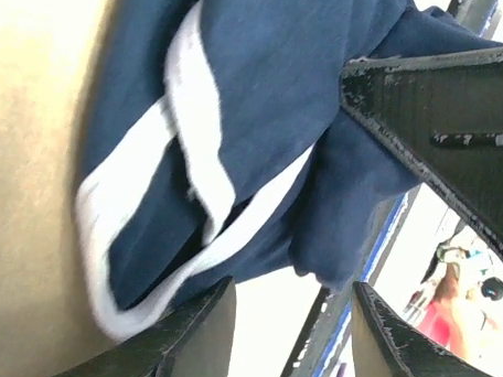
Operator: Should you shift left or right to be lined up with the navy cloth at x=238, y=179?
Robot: Left, no doubt.
